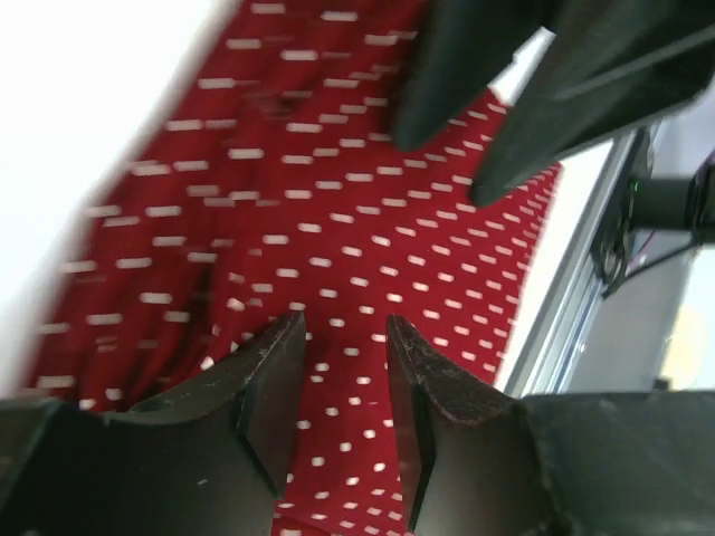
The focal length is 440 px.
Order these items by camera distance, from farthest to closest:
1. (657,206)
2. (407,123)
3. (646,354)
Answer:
1. (646,354)
2. (657,206)
3. (407,123)

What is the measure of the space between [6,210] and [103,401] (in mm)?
53

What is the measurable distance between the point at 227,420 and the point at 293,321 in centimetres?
6.7

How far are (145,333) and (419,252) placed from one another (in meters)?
0.10

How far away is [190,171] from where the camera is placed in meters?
0.12

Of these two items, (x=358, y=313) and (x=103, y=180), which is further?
(x=358, y=313)

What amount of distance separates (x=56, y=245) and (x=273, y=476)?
82 millimetres

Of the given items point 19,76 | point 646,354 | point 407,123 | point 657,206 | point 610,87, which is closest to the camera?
point 19,76

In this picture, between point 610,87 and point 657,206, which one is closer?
point 610,87

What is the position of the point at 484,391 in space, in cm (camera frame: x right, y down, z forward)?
(2.3, 2.2, 8.1)

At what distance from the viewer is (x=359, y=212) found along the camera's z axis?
15.8 centimetres

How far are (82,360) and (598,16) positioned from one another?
154 mm

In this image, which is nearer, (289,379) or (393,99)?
(289,379)

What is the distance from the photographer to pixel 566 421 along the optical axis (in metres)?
0.03

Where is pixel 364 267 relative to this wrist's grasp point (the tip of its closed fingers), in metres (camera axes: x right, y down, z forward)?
(0.007, -0.019, 0.011)

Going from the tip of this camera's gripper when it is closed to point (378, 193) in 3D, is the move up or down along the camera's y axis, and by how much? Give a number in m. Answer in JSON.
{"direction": "up", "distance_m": 0.046}

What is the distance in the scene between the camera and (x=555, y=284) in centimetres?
37.8

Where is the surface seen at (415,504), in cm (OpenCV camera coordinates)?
(1.0, 4.4, 8.4)

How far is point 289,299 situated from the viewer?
5.71 inches

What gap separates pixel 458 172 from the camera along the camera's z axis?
0.628ft

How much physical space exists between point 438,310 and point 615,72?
0.335ft

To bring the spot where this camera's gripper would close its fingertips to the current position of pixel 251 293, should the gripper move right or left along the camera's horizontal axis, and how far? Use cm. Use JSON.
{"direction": "left", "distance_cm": 2.8}

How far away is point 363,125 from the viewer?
0.16 metres

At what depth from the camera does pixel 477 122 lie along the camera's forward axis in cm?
20.1

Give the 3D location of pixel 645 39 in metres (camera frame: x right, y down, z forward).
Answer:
(0.075, -0.062, 0.114)

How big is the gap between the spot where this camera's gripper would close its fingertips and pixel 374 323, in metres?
0.02

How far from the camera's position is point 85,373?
0.369ft
